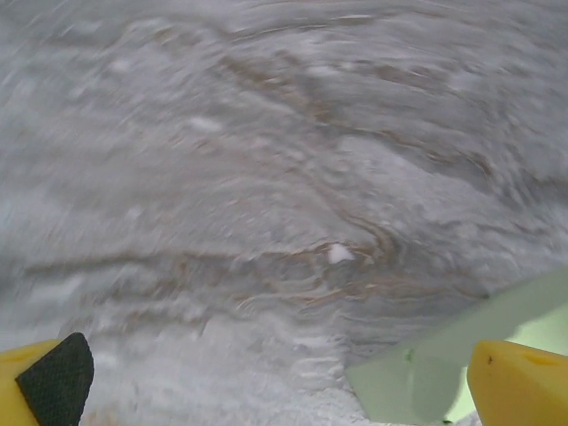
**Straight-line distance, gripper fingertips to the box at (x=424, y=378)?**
13.6cm

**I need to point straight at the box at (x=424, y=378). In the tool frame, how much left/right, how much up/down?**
7.6cm to the right, 8.7cm down

